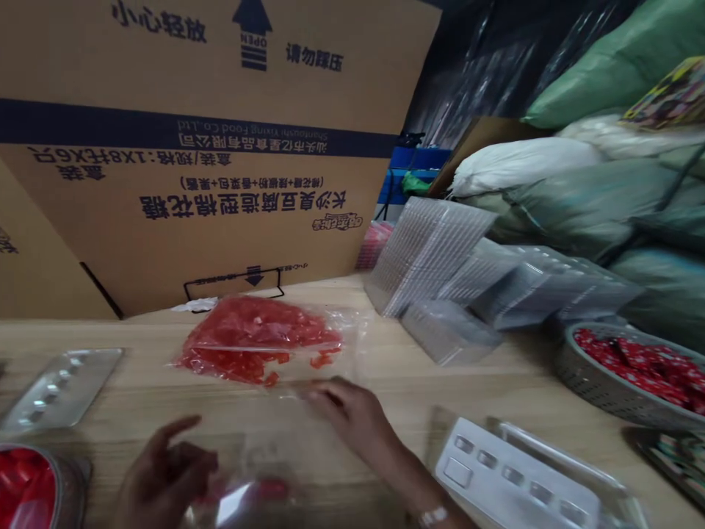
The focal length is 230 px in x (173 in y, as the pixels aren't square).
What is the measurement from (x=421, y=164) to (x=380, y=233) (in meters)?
1.199

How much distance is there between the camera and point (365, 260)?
804 mm

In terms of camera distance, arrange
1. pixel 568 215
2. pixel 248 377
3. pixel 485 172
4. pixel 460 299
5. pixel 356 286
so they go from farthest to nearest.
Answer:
pixel 485 172 > pixel 568 215 > pixel 356 286 > pixel 460 299 > pixel 248 377

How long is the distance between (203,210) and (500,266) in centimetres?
62.9

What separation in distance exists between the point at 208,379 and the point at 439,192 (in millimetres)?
1540

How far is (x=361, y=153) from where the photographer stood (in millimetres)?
494

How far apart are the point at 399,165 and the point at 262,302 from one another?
1.533 metres

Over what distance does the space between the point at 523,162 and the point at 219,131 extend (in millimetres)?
1167

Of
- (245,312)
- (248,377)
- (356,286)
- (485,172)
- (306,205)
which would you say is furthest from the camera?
(485,172)

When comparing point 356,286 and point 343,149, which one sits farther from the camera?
point 356,286

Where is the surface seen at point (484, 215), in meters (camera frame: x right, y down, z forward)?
(0.223, -0.114, 0.480)

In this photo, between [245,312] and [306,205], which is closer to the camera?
[245,312]

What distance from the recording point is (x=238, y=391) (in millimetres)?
354

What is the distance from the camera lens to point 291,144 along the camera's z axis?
39.5 cm

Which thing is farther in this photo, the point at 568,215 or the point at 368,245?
the point at 568,215

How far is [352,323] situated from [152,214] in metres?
0.498

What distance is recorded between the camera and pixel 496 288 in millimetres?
660

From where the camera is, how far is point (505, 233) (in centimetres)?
123.8

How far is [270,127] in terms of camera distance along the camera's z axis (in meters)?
0.353

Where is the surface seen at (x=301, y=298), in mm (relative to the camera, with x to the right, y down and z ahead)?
(-133, 116, 591)

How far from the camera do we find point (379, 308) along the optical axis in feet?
2.138

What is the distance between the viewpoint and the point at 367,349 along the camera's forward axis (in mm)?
512

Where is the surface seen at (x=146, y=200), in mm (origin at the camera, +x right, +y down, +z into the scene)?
(-329, -139, 311)
